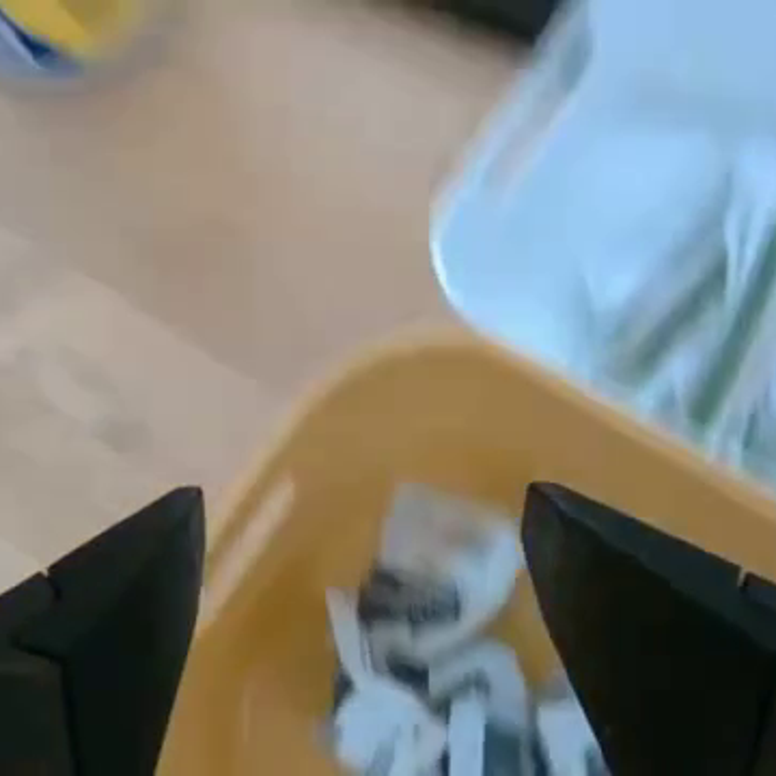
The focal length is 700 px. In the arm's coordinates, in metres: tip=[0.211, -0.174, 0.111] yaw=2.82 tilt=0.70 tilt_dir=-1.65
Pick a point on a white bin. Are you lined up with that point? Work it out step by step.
White bin: at (744, 259)
Where the gripper would land if lowered straight down: (401, 563)
Error right in the image ≈ 0.112 m
Error up in the image ≈ 0.091 m
Image right, in the arm's axes = (cos(yaw), sin(yaw)) = (cos(2.82), sin(2.82)) = (-0.949, 0.316)
Image up, in the arm's axes = (-sin(yaw), cos(yaw)) = (-0.316, -0.949)
Move = error right × image right + error up × image up = 0.112 × (-0.949, 0.316) + 0.091 × (-0.316, -0.949) = (-0.135, -0.051) m
Target = tip + move = (0.211, -0.174) + (-0.135, -0.051) = (0.076, -0.225) m
Distance to move = √((-0.135)² + (-0.051)²) = 0.144 m
Lined up (within 0.02 m)? 0.144 ≥ 0.02, so no
